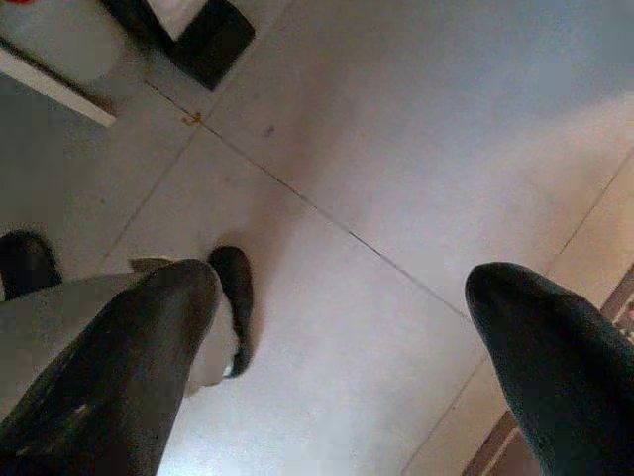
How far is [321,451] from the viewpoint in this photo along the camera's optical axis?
2.049ft

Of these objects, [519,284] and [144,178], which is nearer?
[519,284]

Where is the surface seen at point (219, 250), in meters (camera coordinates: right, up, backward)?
(-0.144, -0.026, -0.594)

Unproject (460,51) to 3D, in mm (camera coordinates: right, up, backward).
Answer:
(212, 268, -585)

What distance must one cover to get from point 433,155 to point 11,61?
0.513 metres

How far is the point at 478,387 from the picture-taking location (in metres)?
0.611

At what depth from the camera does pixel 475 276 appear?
0.099 meters

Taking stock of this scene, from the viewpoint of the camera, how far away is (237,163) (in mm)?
587

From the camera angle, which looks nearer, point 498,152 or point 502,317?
point 502,317

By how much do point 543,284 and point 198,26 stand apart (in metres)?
0.581

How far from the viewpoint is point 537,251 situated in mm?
607

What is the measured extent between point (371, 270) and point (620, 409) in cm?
55.0

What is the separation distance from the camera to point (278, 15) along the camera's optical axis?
57.2 centimetres

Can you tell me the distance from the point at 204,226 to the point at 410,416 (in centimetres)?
43.2

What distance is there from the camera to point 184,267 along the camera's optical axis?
9.4cm

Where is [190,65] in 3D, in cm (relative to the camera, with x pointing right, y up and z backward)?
(-17.5, 23.2, -55.3)

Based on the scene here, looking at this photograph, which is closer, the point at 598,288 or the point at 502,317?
the point at 502,317

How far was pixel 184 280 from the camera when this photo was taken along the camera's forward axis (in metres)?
0.087

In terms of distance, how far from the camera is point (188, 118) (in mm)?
586

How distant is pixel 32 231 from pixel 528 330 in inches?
27.06

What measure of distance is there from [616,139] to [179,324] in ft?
2.393
